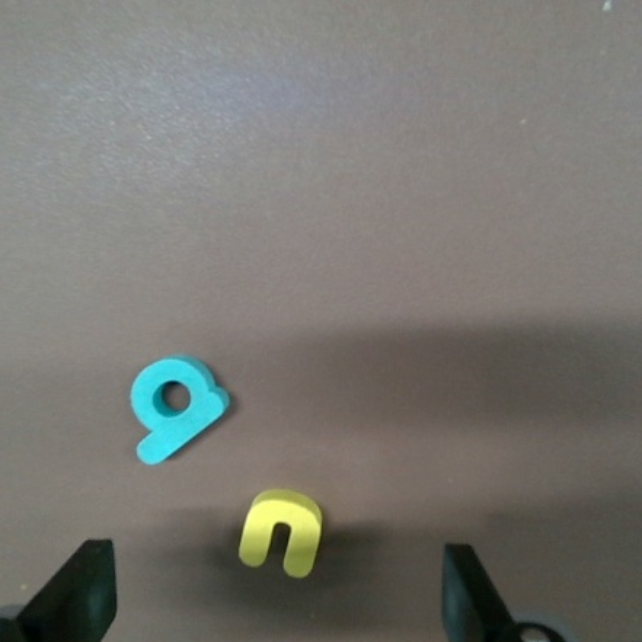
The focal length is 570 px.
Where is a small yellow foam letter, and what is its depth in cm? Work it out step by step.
Location: (274, 508)
Opposite edges: (245, 522), (320, 540)
Apparent span = √((320 - 245)² + (540 - 522)²) = 77 px
Physical span ≈ 2.3 cm
Distance = focal length × physical span / apparent span = 570 × 2.3 / 77 = 17.0 cm
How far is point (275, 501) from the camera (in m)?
0.169
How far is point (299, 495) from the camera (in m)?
0.175
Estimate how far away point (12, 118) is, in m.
0.161
